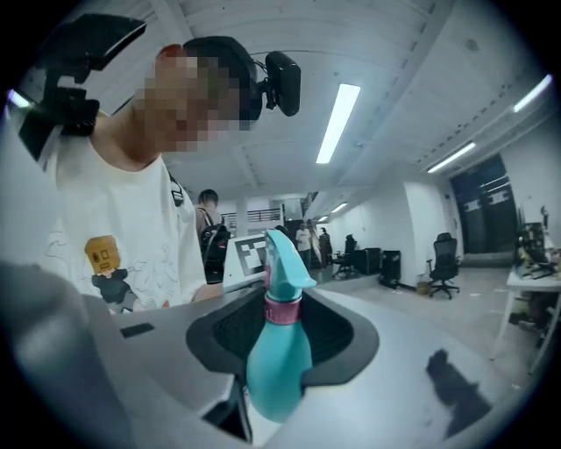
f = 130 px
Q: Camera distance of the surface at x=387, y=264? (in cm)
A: about 285.9 cm
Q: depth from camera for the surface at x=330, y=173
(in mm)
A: about 2975 mm
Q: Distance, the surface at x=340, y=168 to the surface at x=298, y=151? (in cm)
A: about 116.2 cm
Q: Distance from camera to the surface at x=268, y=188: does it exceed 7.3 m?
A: nope
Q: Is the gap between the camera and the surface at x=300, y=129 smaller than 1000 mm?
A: nope
